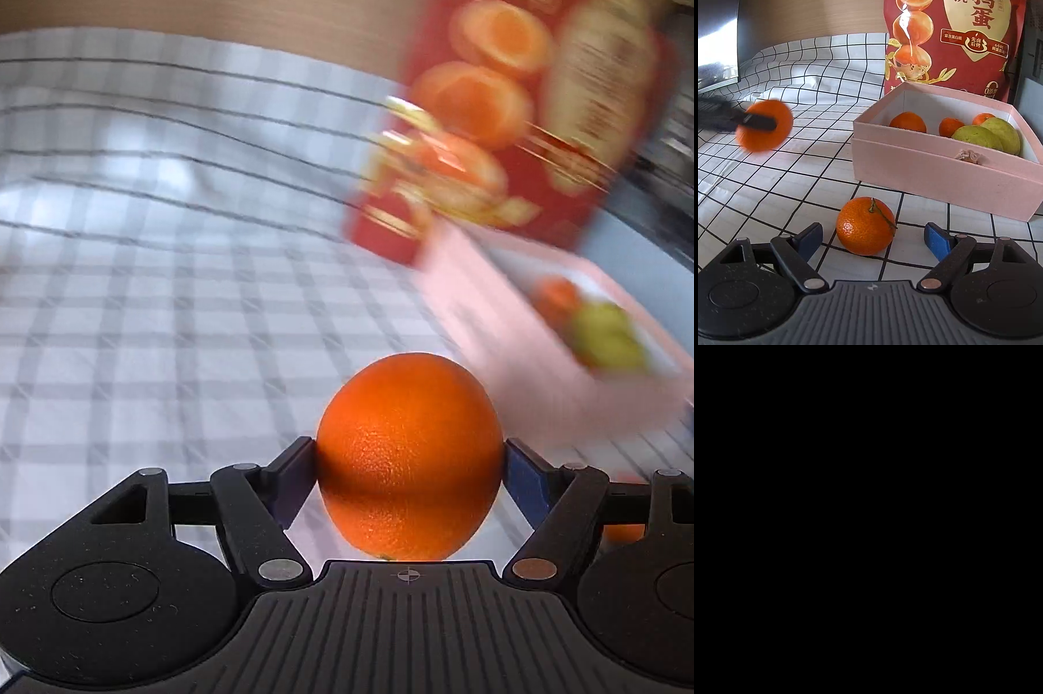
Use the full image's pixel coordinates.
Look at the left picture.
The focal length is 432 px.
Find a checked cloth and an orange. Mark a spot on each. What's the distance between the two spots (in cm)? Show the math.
Checked cloth: pixel (118, 318), depth ≈ 22.0 cm
Orange: pixel (409, 456), depth ≈ 11.5 cm
Offset in the image plane ≈ 18.2 cm
Depth offset = 22.0 - 11.5 = 10.5 cm
Straight-line distance = √(offset in the image plane² + depth offset²) = √(18.2² + 10.5²) = 21.0 cm
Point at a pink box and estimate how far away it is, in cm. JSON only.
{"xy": [521, 327], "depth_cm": 26.0}
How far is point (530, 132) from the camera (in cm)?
35.1
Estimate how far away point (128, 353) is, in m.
0.203
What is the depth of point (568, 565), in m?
0.061
